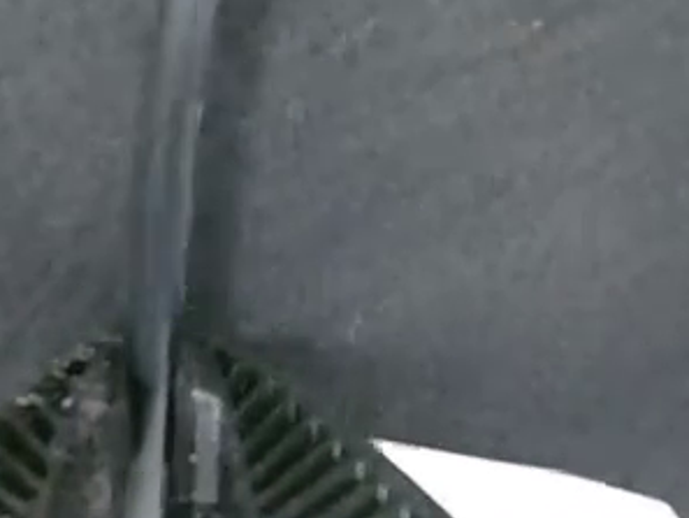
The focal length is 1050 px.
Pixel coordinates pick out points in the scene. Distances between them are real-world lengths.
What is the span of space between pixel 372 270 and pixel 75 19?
4.2 centimetres

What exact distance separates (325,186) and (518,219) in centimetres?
2.2

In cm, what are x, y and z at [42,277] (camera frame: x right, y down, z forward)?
(-3.3, 0.2, 11.4)

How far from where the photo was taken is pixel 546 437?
13.2 centimetres

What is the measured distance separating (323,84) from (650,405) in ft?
0.19

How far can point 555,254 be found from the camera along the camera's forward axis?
120 mm

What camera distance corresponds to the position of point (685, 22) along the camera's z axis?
110 mm

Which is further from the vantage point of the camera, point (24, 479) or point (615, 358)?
point (615, 358)

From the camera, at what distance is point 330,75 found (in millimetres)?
108

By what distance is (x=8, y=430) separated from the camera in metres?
0.11

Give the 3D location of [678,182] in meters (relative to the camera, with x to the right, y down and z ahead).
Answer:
(0.036, -0.008, 0.118)

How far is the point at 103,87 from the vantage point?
0.344ft

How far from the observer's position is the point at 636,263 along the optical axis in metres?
0.12

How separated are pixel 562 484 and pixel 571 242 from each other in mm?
33

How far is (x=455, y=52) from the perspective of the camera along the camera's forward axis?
10.8cm

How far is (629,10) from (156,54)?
47 mm

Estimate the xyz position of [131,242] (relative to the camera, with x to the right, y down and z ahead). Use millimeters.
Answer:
(-23, -2, 113)

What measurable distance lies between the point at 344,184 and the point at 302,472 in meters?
0.03

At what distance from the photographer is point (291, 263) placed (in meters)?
0.12

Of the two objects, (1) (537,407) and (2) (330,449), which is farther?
(1) (537,407)
